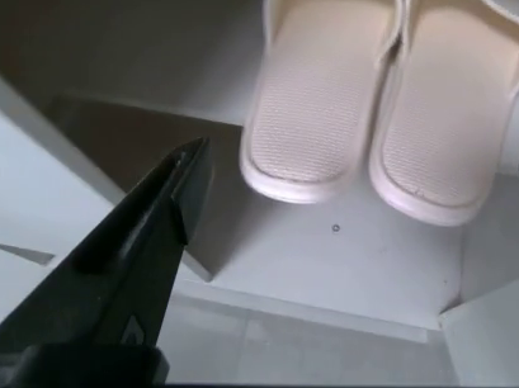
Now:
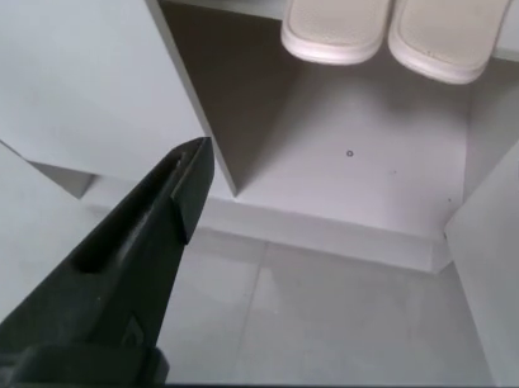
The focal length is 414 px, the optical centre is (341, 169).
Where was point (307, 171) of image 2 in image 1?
[287, 252]
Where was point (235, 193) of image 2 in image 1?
[207, 278]
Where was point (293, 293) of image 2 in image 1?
[277, 368]
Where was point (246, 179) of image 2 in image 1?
[216, 265]
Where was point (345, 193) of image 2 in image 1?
[329, 278]
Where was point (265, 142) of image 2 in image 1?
[242, 217]
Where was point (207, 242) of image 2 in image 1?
[184, 309]
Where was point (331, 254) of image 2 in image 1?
[318, 322]
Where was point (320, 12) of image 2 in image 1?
[286, 132]
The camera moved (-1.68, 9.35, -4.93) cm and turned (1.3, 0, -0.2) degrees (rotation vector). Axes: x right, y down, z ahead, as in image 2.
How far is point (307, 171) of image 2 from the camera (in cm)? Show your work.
In image 1: (287, 252)
Lens distortion: small
Without the rotation = (287, 252) rotated by (-1.3, 0, 0.2) degrees = (286, 262)
Shift in y = 262 - 171 = 91 px
Pixels from centre = 262 - 169 = 93 px
Depth = (focal length * move down - pixels from centre * move ahead) / shift = (414 * 9.35 - 93 * (-4.93)) / 91 = (3870.9 - (-458.49)) / 91 = 4329.39 / 91 = 47.6 cm
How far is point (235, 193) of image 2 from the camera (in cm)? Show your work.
In image 1: (207, 278)
Lens distortion: small
Without the rotation = (207, 278) rotated by (-1.3, 0, 0.2) degrees = (206, 288)
Shift in y = 288 - 193 = 95 px
Pixels from centre = 288 - 169 = 119 px
Depth = (focal length * move down - pixels from centre * move ahead) / shift = (414 * 9.35 - 119 * (-4.93)) / 95 = (3870.9 - (-586.67)) / 95 = 4457.57 / 95 = 46.9 cm
